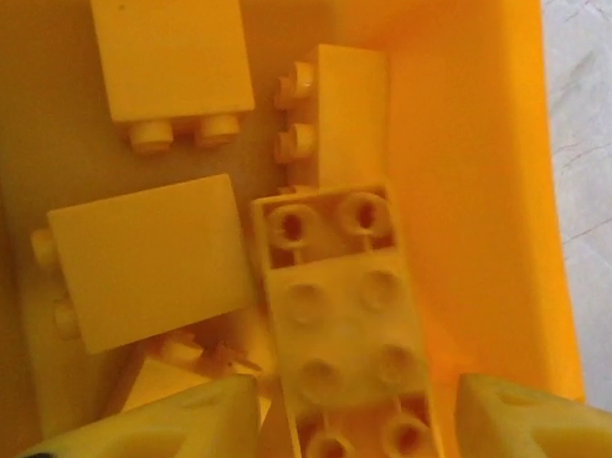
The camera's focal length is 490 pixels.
Horizontally, the gripper falls on this side of the yellow bin seen at (489, 165) in the photo: left
To be horizontally centred in the photo, the yellow brick seen at (163, 379) would need to move right.
The way the yellow brick seen at (163, 379) must go, vertically in the frame, to land at the yellow bin seen at (489, 165) is up.
